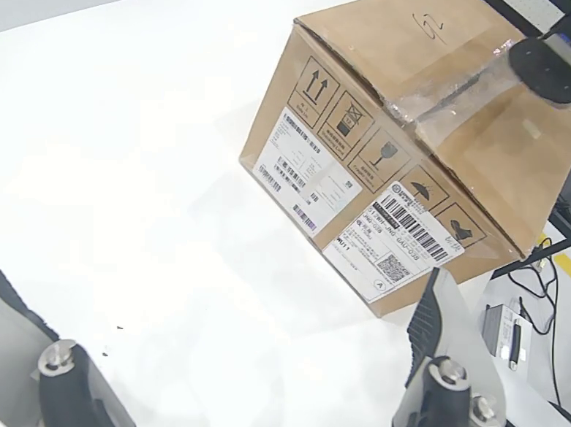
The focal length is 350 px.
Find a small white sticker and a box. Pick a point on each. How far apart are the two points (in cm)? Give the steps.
Small white sticker: at (392, 242), depth ≈ 30.4 cm
Box: at (399, 186), depth ≈ 27.3 cm
Difference across the image ≈ 4.3 cm
Depth difference = 30.4 − 27.3 = 3.1 cm
Straight-line distance = √(difference across the image² + depth difference²) = √(4.3² + 3.1²) = 5.3 cm
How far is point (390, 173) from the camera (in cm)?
27.2
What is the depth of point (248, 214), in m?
0.37
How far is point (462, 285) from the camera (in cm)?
42.9
